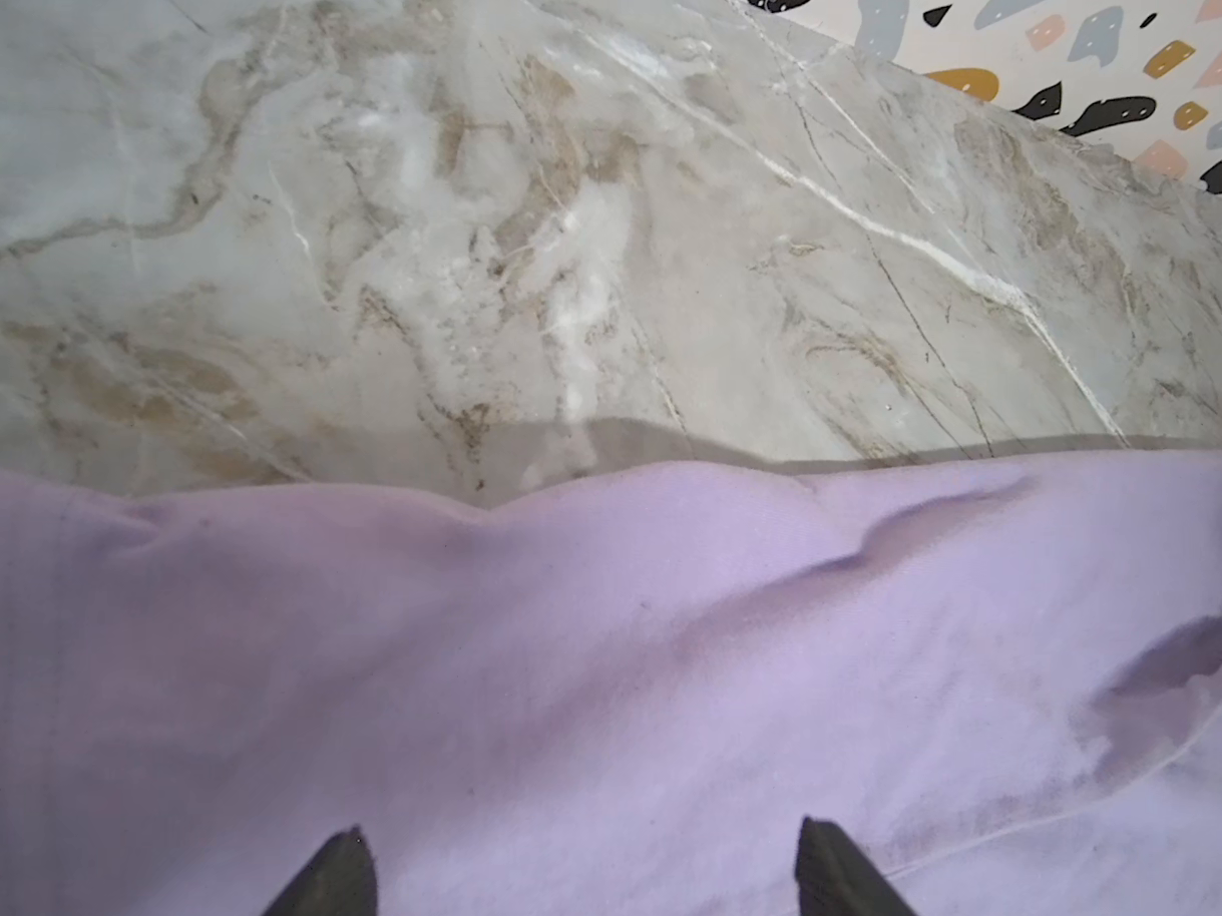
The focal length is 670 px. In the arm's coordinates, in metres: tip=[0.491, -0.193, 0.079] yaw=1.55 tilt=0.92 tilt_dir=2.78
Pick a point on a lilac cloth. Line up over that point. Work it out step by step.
Lilac cloth: pixel (1219, 845)
Going straight down, the gripper lands at: (479, 847)
Offset right in the picture ≈ 0.288 m
Offset up in the picture ≈ -0.010 m
Picture right, in the arm's axes = (cos(yaw), sin(yaw)) = (cos(1.55), sin(1.55)) = (0.021, 1.000)
Picture up, in the arm's axes = (-sin(yaw), cos(yaw)) = (-1.000, 0.021)
Move = offset right × picture right + offset up × picture up = 0.288 × (0.021, 1.000) + (-0.010) × (-1.000, 0.021) = (0.016, 0.288) m
Goal = tip + move = (0.491, -0.193) + (0.016, 0.288) = (0.507, 0.095) m
Length of the move = √(0.016² + 0.288²) = 0.288 m
Lined up before the move (within 0.02 m)? 0.288 ≥ 0.02, so no
